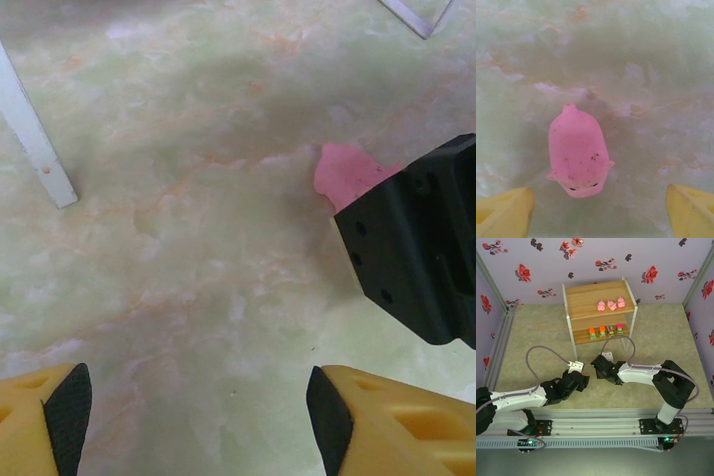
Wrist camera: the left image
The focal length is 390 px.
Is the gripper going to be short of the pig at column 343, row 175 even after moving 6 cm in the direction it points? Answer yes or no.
Yes.
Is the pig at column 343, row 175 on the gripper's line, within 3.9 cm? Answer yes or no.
No.
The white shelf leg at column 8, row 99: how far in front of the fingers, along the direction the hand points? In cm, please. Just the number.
7.9
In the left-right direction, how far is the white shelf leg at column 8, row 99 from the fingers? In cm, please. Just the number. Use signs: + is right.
-7.2
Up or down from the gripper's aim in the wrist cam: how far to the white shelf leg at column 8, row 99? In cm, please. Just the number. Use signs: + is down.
-4.7
